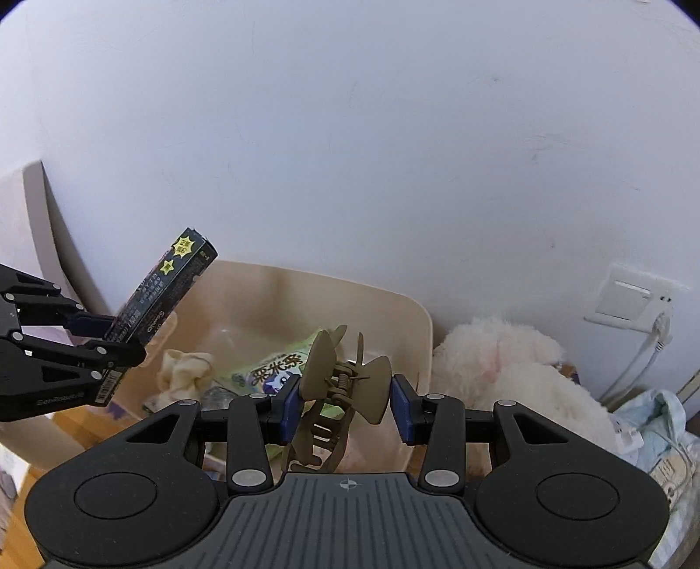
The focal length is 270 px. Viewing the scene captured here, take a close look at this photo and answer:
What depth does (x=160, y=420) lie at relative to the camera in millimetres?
69

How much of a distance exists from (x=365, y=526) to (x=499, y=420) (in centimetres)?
5.9

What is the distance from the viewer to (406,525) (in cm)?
3.9

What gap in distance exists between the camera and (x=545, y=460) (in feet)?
0.160

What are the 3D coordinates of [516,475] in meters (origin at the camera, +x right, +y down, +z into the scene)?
(0.042, 0.046, 0.047)

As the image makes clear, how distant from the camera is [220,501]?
0.145 ft

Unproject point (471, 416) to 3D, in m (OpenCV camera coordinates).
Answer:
(0.045, 0.044, 0.085)

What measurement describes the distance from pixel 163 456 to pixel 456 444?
0.272 feet

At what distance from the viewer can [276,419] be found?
0.283ft

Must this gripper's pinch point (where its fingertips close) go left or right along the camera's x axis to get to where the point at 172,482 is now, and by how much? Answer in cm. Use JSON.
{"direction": "left", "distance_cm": 4.4}

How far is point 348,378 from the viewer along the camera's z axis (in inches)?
4.95

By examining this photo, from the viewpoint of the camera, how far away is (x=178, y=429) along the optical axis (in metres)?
0.066

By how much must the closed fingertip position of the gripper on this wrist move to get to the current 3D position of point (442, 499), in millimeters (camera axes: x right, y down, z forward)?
(20, 10, -84)

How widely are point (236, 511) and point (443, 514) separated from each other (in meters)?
0.044

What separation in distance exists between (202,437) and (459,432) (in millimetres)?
87

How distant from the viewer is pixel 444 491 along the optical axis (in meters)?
0.048

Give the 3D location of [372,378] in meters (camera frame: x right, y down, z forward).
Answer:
(0.011, 0.040, 0.125)

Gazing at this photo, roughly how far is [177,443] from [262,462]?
0.028 meters

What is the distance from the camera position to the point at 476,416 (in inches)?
3.31

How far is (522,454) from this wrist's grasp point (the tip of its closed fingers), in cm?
8.9

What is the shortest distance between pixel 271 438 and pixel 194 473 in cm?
3.9
